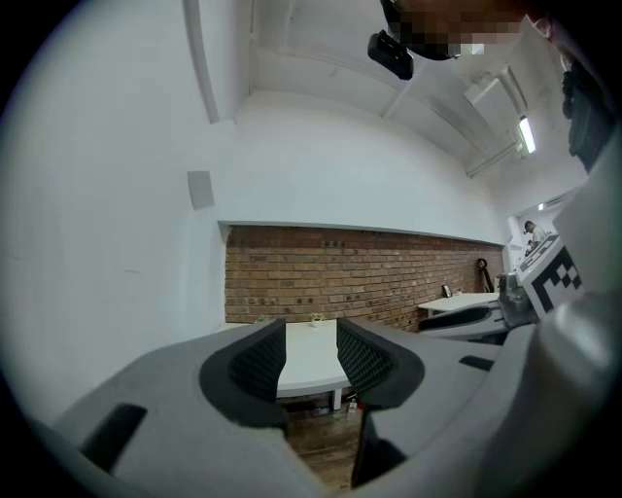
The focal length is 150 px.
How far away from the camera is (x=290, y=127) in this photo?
43.01 inches

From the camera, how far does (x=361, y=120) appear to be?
1.379 m

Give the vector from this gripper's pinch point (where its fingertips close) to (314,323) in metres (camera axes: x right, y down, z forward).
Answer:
(0.016, 0.407, 0.718)

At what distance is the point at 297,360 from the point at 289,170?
110.4 centimetres

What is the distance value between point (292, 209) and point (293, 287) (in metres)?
0.519

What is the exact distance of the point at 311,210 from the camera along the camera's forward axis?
95.6 centimetres

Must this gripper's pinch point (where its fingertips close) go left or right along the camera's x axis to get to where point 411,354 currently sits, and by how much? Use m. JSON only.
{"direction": "right", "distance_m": 0.036}

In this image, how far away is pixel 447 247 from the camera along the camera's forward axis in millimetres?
1431

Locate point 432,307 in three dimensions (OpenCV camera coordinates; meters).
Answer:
(1.066, 0.528, 1.006)

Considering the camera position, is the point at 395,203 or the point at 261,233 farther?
the point at 395,203

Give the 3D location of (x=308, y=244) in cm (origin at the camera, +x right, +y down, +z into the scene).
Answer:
(-1.4, -2.0, 106.5)

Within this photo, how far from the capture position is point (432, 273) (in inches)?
50.21

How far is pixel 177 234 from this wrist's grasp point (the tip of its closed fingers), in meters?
0.870

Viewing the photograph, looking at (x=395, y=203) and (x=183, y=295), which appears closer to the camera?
(x=183, y=295)

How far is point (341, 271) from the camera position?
3.507ft

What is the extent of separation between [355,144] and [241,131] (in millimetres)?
1036

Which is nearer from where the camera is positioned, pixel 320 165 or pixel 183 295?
pixel 183 295

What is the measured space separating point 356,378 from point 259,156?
1233mm

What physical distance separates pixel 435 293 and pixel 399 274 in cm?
57.6

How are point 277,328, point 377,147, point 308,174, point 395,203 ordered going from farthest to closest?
point 377,147 → point 395,203 → point 308,174 → point 277,328

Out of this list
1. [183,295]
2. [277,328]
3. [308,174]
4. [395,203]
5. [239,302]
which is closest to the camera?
[277,328]

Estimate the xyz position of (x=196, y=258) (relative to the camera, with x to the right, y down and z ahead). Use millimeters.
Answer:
(-633, 61, 697)

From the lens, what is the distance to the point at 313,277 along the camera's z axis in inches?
40.00

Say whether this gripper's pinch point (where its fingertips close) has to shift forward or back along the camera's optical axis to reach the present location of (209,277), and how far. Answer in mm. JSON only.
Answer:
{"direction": "forward", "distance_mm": 603}

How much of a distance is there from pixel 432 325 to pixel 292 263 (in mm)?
909

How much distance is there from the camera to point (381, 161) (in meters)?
1.230

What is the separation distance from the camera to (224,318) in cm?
82.8
